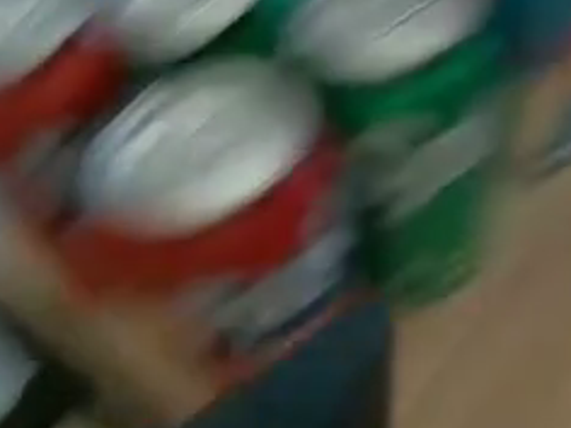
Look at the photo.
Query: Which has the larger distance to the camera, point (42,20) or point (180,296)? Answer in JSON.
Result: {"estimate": "point (42,20)"}
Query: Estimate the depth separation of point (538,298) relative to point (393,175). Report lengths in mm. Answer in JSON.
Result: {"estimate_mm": 223}
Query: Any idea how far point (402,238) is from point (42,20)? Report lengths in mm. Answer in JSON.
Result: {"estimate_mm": 138}
